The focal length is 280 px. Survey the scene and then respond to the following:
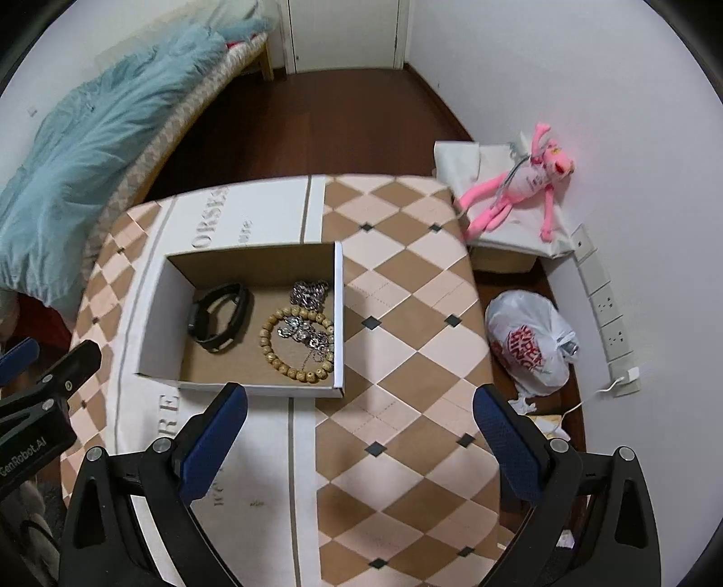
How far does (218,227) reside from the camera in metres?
0.325

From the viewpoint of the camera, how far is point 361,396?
0.800 ft

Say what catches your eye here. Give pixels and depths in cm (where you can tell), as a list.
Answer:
- silver chain (308, 294)
- cardboard box (253, 267): 25.3 cm
- checked tablecloth (407, 316): 27.6 cm
- wooden bead bracelet (296, 346)
- black watch (220, 323): 26.8 cm

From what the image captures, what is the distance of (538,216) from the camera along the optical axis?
0.654 meters

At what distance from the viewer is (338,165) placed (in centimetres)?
103.3

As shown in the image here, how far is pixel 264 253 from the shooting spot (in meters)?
0.236

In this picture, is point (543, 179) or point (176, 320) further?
point (543, 179)

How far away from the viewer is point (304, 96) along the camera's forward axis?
135.4 cm

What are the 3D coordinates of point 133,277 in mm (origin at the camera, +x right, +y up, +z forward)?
(-314, 41, 294)

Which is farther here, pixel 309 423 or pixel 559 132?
pixel 559 132

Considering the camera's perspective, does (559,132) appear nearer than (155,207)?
No

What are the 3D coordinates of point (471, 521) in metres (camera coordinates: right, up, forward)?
(0.106, -0.203, 0.189)

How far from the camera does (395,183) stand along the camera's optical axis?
35.8cm

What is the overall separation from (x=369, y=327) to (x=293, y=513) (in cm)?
19.6

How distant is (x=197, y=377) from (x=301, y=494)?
6.06 inches

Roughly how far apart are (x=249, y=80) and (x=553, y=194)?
2.282m

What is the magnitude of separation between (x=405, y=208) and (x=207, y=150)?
134.3cm

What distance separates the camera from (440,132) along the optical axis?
3.872 ft
